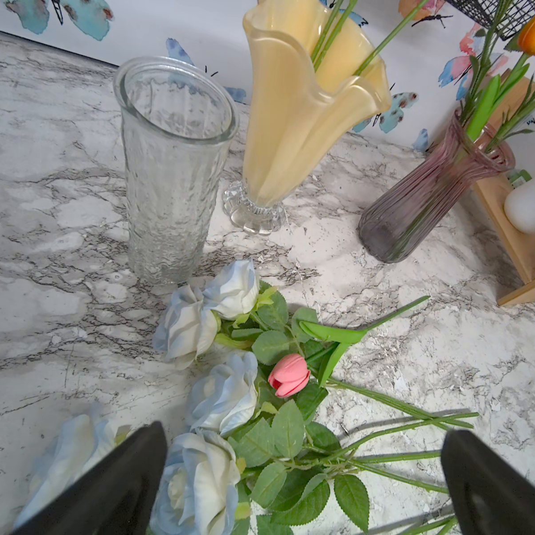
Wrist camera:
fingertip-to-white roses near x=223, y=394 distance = 0.168 m
